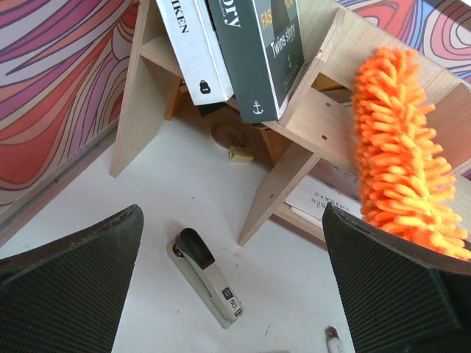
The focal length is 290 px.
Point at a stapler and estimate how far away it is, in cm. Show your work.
Position in the image: (188, 251)
Opposite edges: (176, 236), (238, 318)
Size in the image = sqrt((238 - 176)**2 + (318 - 236)**2) = 103 px
True size ~ 14.2 cm
Distance = focal length * true size / size in the image = 290 * 14.2 / 103 = 40.0 cm
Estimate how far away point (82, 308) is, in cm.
9.1
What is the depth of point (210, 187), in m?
0.57
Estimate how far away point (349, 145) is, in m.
0.38
